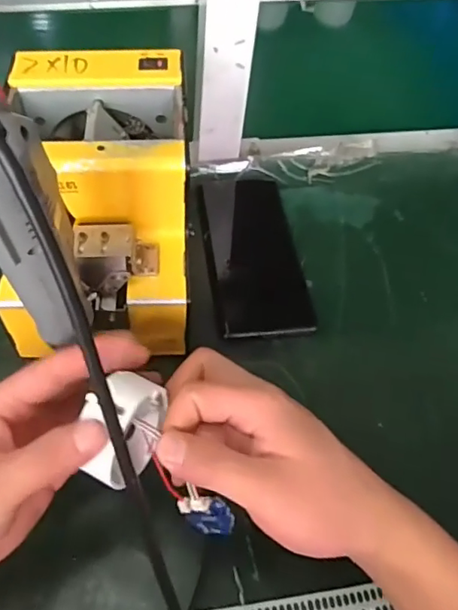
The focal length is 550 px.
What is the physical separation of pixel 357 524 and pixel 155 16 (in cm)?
67.7

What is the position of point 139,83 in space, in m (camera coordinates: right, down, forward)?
(-0.063, -0.157, 0.366)

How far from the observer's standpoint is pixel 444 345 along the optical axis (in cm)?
44.3

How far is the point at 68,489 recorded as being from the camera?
353mm

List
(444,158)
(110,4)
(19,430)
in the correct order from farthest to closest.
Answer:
(110,4)
(444,158)
(19,430)

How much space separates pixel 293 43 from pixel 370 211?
460 mm

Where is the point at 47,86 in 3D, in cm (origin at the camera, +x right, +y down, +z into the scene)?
(-12.8, -15.5, 36.1)

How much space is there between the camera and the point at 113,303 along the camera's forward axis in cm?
35.4

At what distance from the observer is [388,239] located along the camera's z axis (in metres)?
0.489

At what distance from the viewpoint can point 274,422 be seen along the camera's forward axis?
28.9cm

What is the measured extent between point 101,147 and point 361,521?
0.244 m

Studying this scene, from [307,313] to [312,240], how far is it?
0.237ft

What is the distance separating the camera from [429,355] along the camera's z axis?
0.438 m

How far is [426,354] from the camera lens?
1.441ft

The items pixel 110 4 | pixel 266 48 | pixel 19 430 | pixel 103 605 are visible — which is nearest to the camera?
pixel 19 430

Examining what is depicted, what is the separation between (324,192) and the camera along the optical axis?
51.7 centimetres

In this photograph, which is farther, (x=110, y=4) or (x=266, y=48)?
(x=266, y=48)

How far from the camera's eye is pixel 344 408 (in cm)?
40.5

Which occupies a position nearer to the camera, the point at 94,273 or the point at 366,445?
the point at 94,273

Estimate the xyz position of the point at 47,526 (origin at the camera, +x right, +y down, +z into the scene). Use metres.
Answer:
(-0.111, 0.133, 0.345)

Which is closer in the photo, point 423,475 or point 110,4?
point 423,475

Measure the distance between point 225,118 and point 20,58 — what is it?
18.2 centimetres

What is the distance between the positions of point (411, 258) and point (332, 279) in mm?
72
